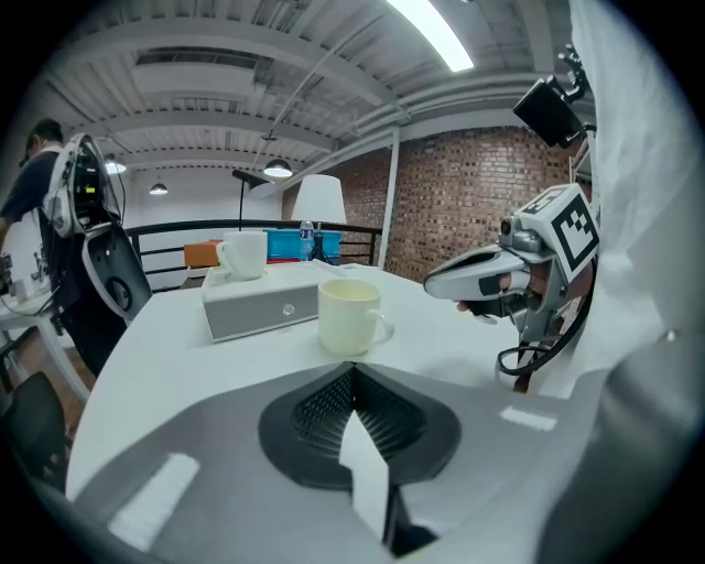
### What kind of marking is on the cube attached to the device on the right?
It has a black and white square marker pattern, like a blocky code.

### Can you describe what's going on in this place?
A gripper is facing a white table that holds a couple of mugs and a box with a drawer, while another handheld gripper device reaches in from the right. A person in dark clothes stands off to the left. The room has an exposed white ceiling with lights and a brick wall in the background.

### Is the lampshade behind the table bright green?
No, it's white.

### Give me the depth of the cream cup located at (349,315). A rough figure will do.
Its depth is about 0.2 metres.

